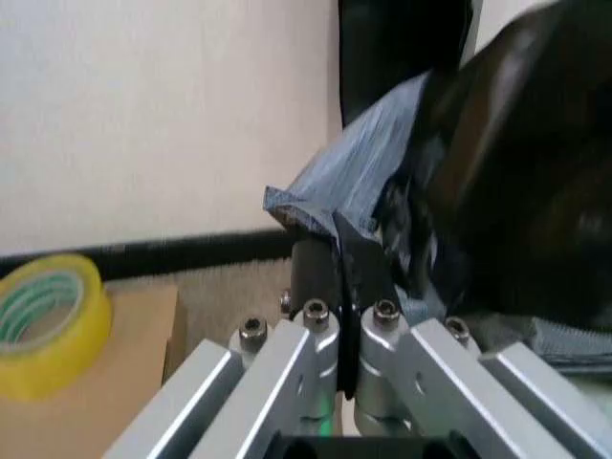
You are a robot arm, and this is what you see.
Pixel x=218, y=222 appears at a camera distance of 48.2 cm.
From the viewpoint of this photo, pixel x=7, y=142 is 36.6 cm away.
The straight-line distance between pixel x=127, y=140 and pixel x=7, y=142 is 13.3 cm.
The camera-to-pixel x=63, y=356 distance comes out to 31.1 cm.
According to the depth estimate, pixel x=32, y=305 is 35.5 cm from the camera.
